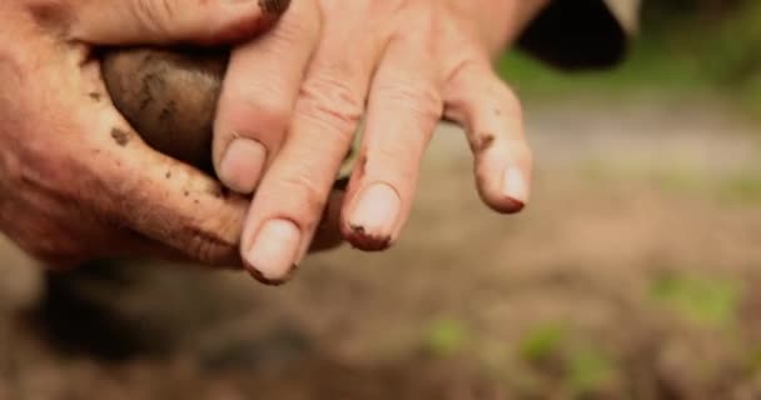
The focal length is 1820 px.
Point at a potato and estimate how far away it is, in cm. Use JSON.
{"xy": [174, 100], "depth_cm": 53.9}
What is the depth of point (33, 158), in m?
0.55
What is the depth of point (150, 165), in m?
0.53
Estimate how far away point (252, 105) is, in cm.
53.3
